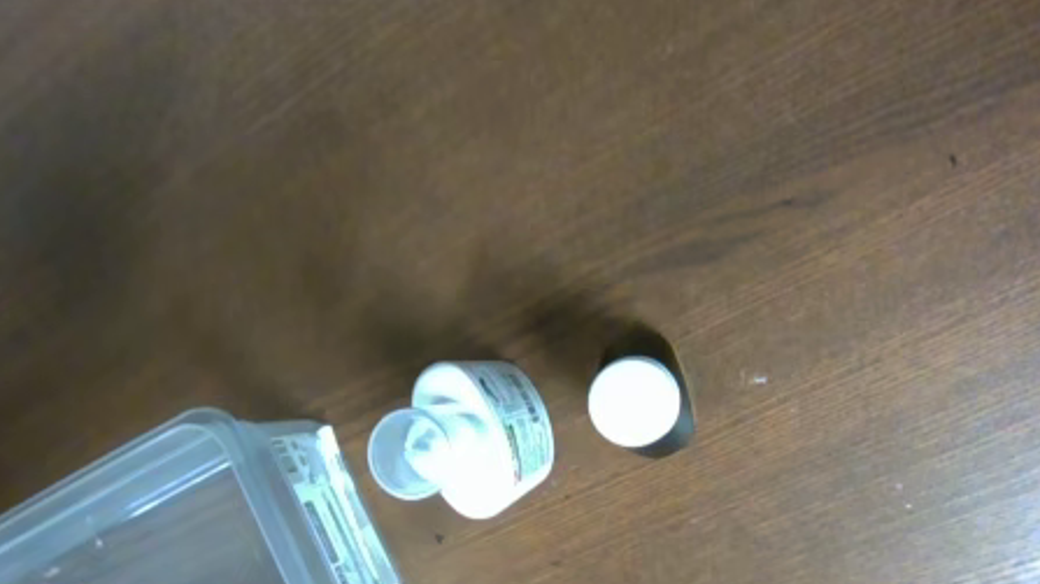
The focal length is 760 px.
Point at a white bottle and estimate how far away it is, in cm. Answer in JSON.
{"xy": [461, 447], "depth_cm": 27.3}
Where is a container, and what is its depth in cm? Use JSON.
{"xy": [201, 543], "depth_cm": 42.9}
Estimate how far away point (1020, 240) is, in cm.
31.6
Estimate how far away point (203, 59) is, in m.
0.41
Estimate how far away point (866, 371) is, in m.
0.34
